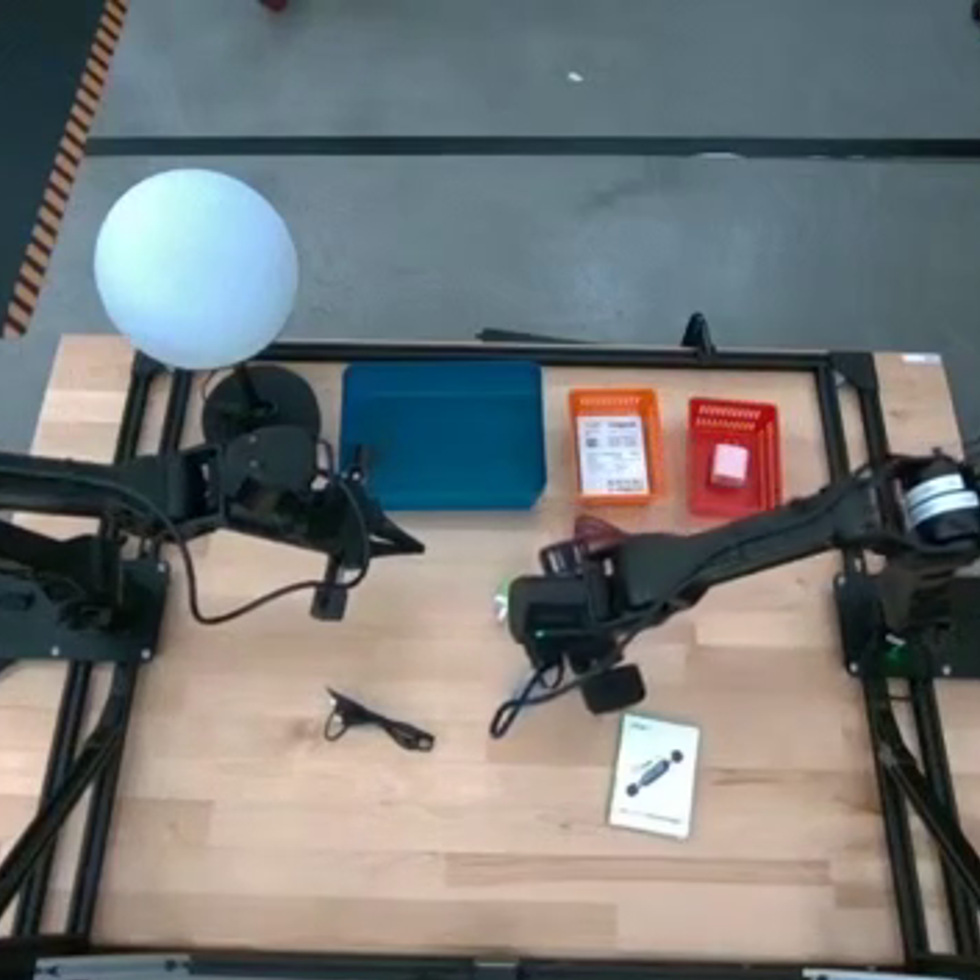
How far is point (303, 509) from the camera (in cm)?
84.0
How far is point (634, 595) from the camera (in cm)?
77.4
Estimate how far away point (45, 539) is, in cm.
87.8
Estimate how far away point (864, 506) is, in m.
0.684
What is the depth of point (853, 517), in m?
0.680
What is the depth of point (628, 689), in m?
0.924
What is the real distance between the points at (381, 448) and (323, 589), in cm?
15.1
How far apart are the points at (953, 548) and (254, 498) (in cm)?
57.5
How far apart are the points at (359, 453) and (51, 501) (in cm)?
27.8
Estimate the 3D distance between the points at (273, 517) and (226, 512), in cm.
5.7
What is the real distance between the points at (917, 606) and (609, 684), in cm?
31.8
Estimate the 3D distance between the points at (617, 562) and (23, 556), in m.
0.564
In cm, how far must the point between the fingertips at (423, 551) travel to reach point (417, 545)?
1.2
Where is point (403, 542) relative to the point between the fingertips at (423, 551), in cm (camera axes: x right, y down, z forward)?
-1.9, -0.9, -0.9
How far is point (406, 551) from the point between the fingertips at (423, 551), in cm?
2.3
